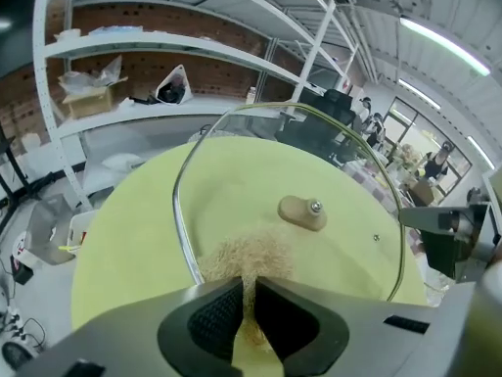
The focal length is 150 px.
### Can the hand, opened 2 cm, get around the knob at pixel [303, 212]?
nope

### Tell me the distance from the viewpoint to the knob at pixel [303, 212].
It's about 7.2 in away.

